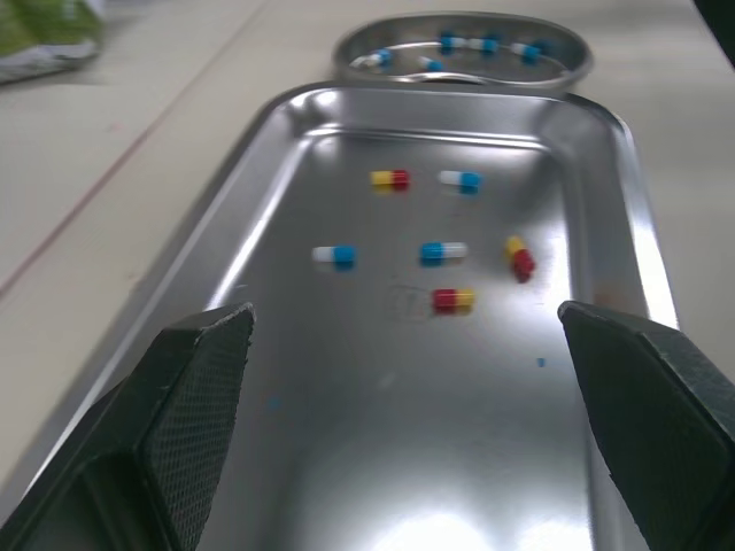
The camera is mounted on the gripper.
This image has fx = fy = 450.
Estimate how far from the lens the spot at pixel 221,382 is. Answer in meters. 0.080
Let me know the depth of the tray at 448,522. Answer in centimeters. 14.2
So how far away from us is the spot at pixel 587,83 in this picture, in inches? 11.8
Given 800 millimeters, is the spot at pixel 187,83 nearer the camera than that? Yes.
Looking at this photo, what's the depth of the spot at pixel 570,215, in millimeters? 221
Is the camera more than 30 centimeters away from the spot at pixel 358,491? No.
